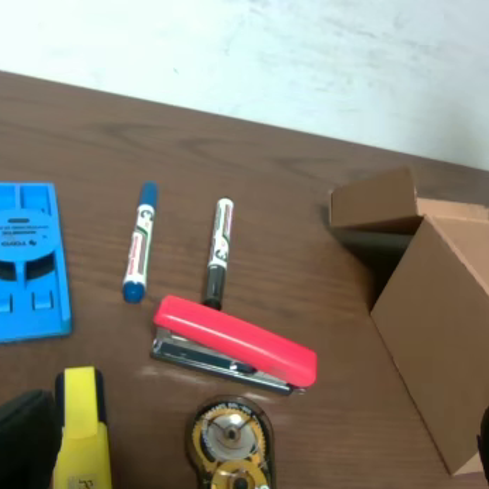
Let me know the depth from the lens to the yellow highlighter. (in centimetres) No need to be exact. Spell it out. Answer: Twenty centimetres.
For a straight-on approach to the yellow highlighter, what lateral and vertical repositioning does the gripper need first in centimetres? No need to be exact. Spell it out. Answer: Left: eight centimetres; down: eleven centimetres.
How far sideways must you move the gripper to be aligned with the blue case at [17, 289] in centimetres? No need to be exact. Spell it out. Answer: Left: sixteen centimetres.
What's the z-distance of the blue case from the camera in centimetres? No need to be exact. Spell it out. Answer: Twenty-eight centimetres.
